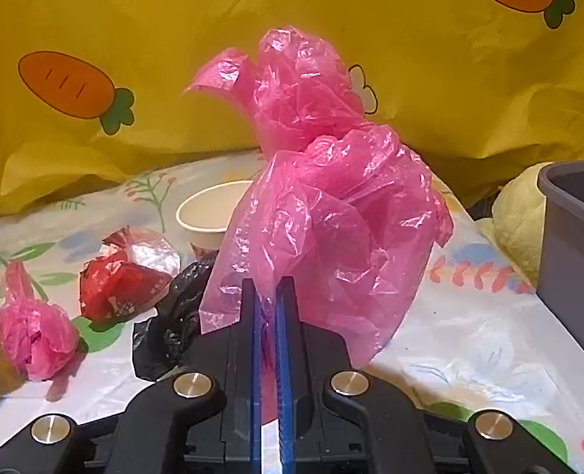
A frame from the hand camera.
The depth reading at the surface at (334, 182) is 0.126 metres.
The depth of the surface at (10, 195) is 0.486 metres.
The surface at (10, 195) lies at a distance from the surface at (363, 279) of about 0.511 metres.
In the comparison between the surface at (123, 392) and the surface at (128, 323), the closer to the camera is the surface at (123, 392).
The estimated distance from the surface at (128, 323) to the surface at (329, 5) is 0.342 metres.
